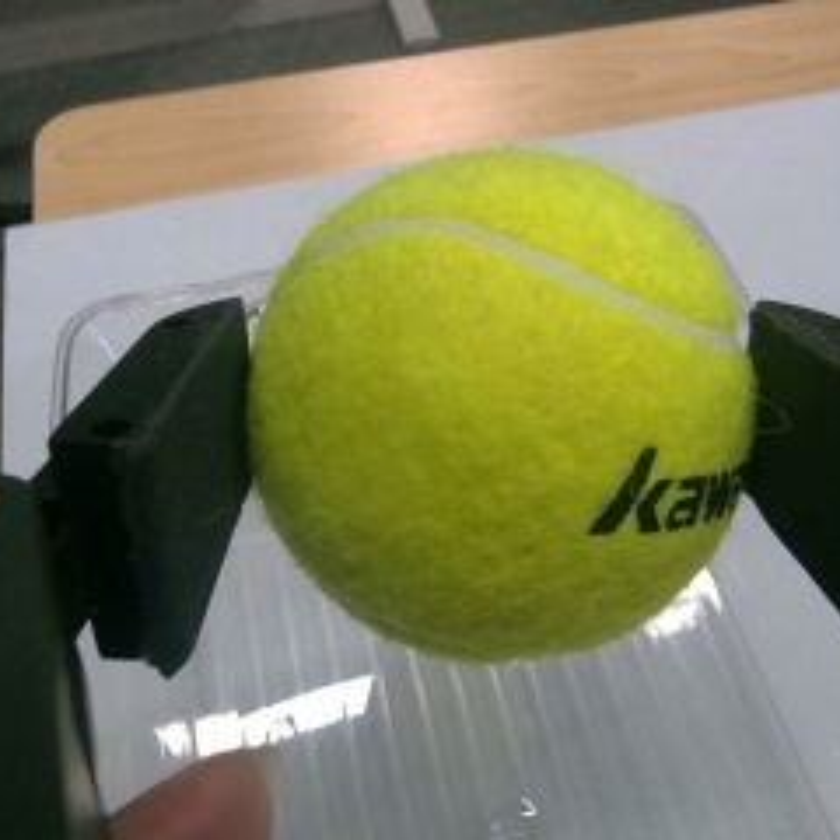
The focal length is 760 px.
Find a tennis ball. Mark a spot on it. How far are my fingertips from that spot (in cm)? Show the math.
Where the fingertips would meet: at (481, 387), depth ≈ 10.8 cm
Tennis ball: at (502, 400), depth ≈ 6.6 cm
Forward = object depth - fingertip depth = 6.6 - 10.8 = -4.2 cm
Right of the fingertips ≈ 0.0 cm
Down from the fingertips ≈ 0.3 cm
Total distance = √(forward² + right² + down²) = √((-4.2)² + 0.0² + 0.3²) = 4.2 cm
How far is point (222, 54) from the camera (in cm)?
148.9
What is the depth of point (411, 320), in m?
0.07
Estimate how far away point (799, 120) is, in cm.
33.8
